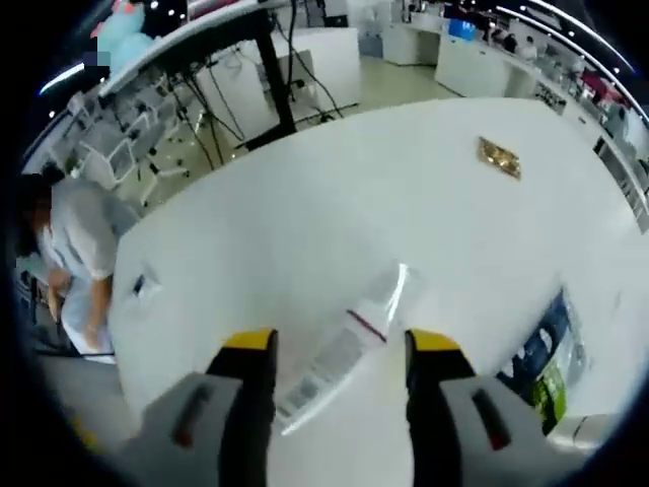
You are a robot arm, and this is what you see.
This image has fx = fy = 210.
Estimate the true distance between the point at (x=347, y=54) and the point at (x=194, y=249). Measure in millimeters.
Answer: 1813 mm.
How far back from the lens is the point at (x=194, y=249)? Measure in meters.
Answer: 0.163 m.
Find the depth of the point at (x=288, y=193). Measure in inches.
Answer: 7.2 in.
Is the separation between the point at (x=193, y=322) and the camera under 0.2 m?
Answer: Yes.
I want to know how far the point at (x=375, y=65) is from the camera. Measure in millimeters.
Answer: 2448 mm.
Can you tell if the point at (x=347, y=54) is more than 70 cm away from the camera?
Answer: Yes.
